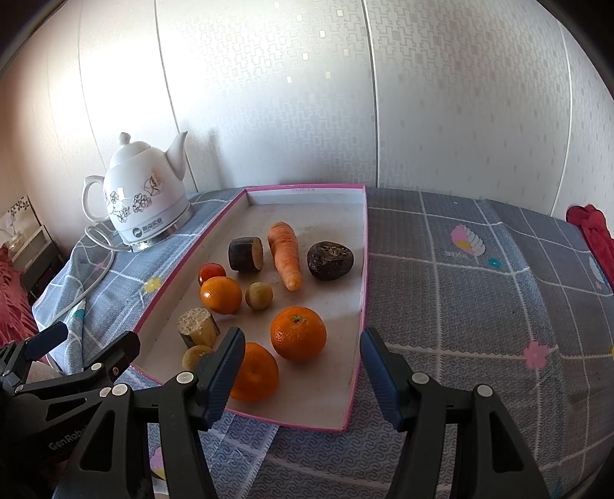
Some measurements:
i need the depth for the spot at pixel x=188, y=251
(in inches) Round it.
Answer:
9 inches.
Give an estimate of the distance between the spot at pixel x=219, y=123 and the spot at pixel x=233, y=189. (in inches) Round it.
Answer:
5 inches.
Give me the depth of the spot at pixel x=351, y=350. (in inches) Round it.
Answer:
6 inches.
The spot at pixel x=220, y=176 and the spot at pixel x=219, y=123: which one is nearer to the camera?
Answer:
The spot at pixel x=219, y=123.
